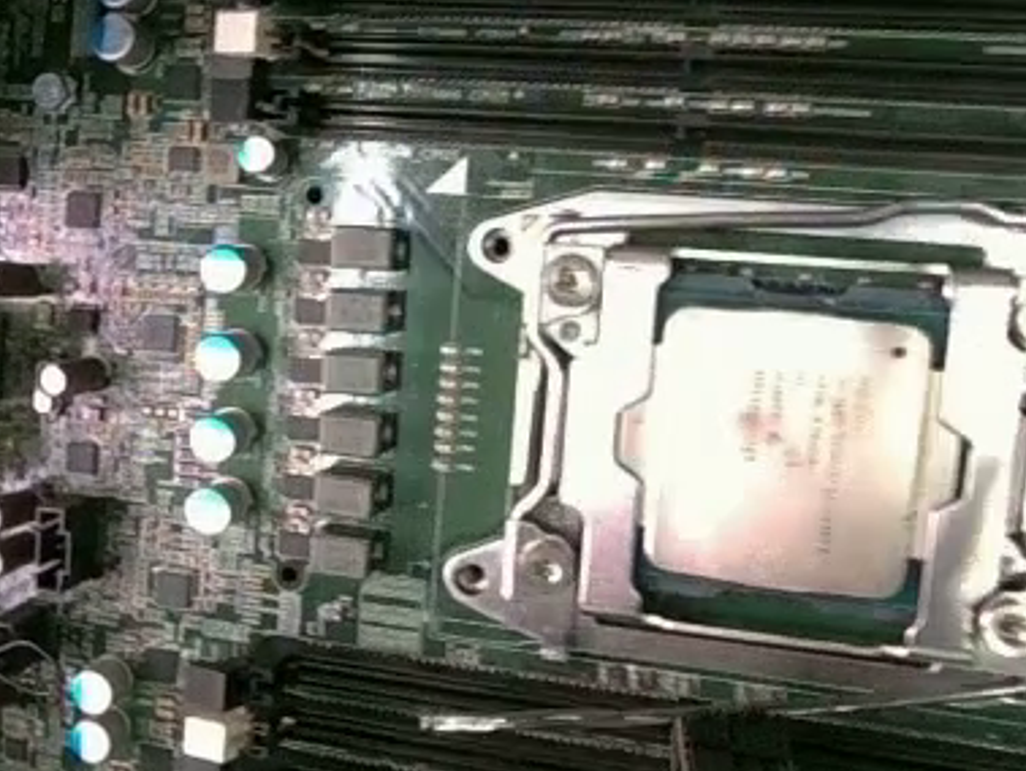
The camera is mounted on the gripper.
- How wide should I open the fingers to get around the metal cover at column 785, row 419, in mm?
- The width of the metal cover at column 785, row 419 is 39 mm.
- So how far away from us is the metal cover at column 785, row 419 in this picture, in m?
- The distance between the lens and the metal cover at column 785, row 419 is 0.161 m.
